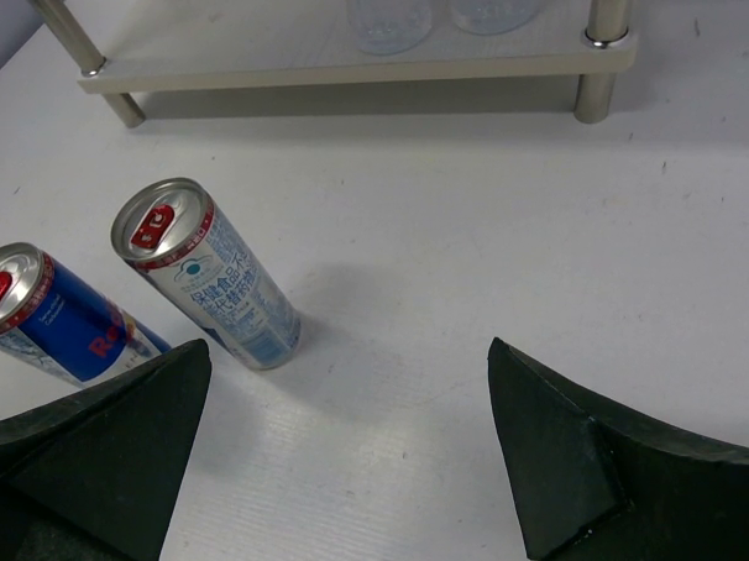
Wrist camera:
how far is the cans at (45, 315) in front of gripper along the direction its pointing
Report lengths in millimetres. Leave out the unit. 61
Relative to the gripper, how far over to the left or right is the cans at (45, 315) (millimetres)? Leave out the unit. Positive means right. -152
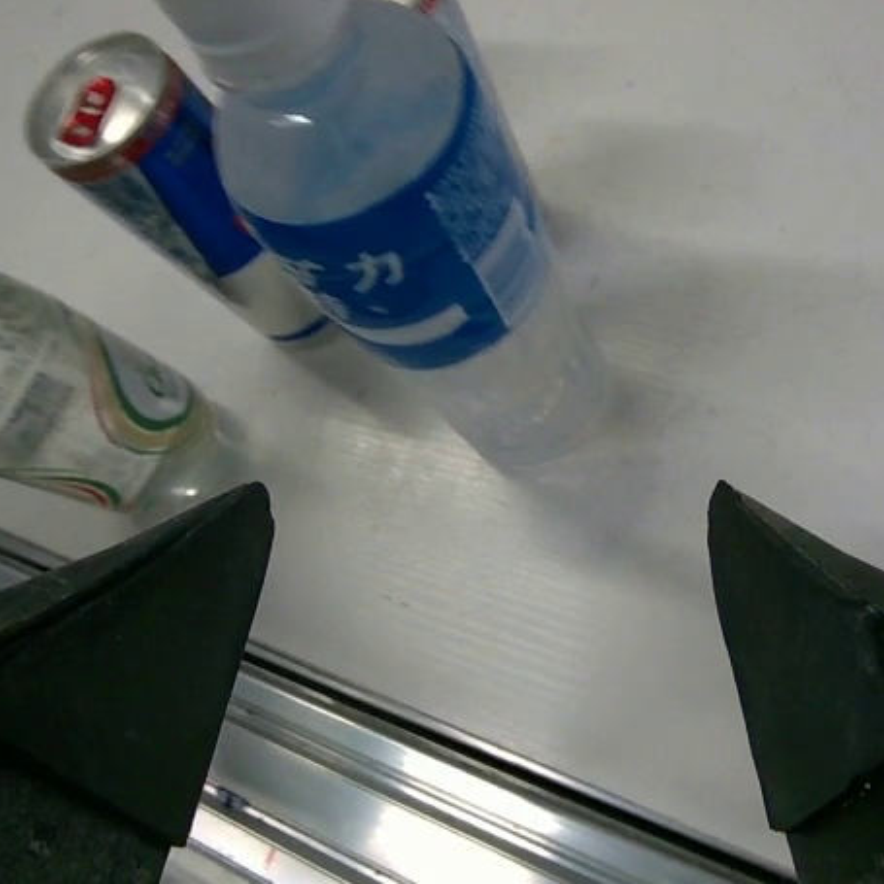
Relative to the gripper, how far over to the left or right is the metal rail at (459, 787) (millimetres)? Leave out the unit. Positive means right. -13
